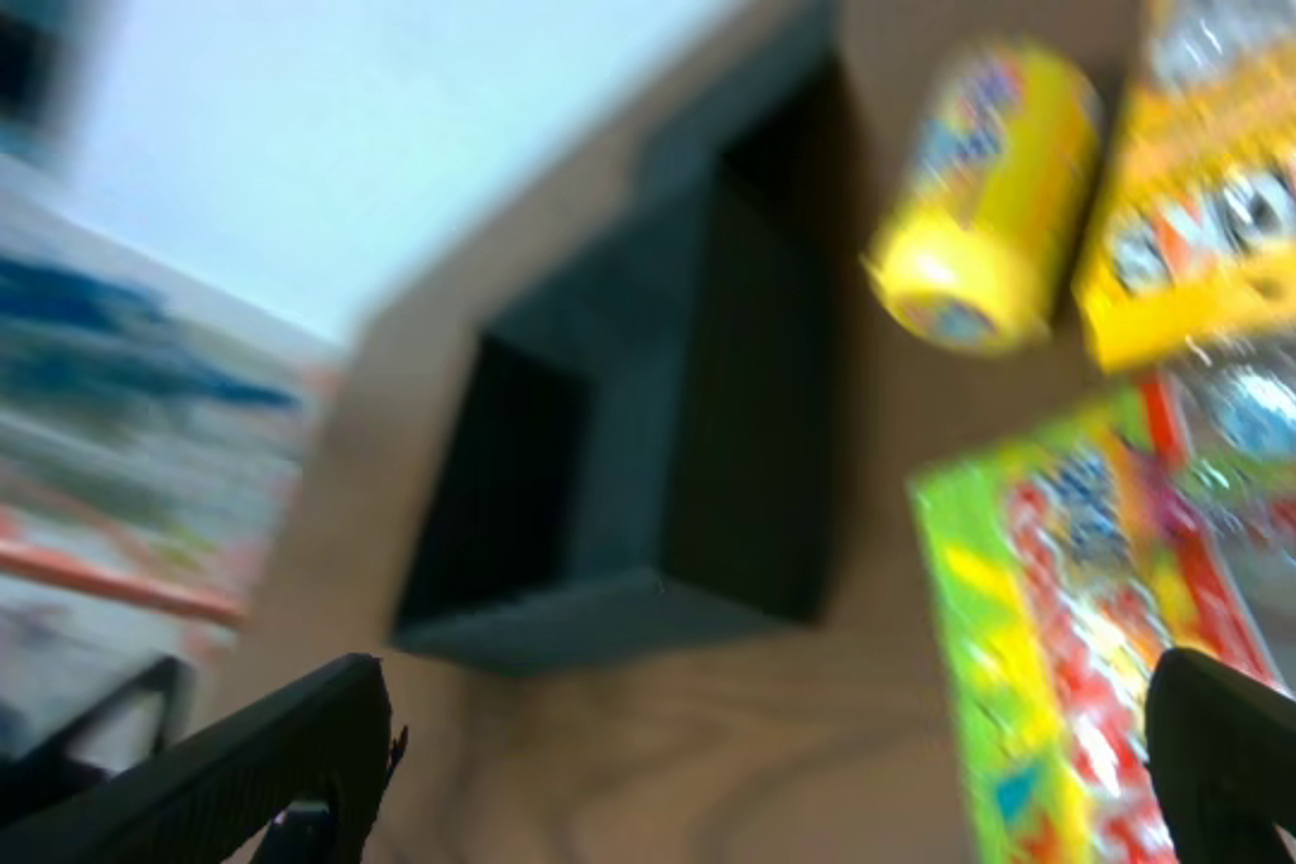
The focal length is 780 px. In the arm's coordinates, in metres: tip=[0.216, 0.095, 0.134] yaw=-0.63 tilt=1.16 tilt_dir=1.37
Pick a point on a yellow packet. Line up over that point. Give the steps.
Yellow packet: pixel (1278, 145)
Going straight down, the gripper lands at: (1176, 813)
Error right in the image ~ 0.076 m
Error up in the image ~ 0.144 m
Image right, in the arm's axes = (cos(yaw), sin(yaw)) = (cos(-0.63), sin(-0.63)) = (0.808, -0.589)
Image up, in the arm's axes = (-sin(yaw), cos(yaw)) = (0.589, 0.808)
Move = error right * image right + error up * image up = 0.076 * (0.808, -0.589) + 0.144 * (0.589, 0.808) = (0.146, 0.072) m
New position = tip + move = (0.216, 0.095) + (0.146, 0.072) = (0.362, 0.167) m
Length of the move = sqrt(0.146**2 + 0.072**2) = 0.163 m
Lined up before the move (within 0.02 m)? 0.163 >= 0.02, so no
